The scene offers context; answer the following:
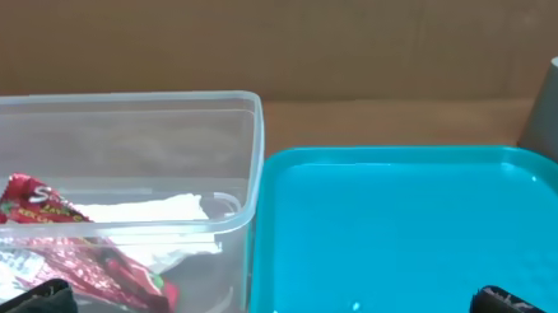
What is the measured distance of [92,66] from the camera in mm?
620

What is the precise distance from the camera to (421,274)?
31.5cm

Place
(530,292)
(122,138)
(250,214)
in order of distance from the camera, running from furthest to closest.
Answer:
(122,138) > (530,292) > (250,214)

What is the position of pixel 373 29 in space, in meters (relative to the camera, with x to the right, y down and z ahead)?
(0.131, -0.175, 0.570)

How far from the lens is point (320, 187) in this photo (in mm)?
414

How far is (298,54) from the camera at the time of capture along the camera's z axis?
592mm

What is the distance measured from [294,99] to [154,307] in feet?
1.363

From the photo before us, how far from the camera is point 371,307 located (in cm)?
28.9

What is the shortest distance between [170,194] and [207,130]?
0.255 feet

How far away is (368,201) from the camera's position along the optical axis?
1.289 ft

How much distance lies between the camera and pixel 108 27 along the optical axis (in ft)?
1.923

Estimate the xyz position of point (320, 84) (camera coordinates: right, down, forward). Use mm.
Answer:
(61, -107, 615)

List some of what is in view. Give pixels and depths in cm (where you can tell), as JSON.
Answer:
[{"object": "tub", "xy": [236, 168], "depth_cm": 40.7}, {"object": "wrapper", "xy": [75, 250]}]

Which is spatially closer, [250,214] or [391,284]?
[250,214]

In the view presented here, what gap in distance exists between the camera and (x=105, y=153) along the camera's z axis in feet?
1.276

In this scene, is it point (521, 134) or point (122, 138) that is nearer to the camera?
point (122, 138)

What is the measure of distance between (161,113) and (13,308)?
0.305m

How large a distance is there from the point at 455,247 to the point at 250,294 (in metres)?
0.174
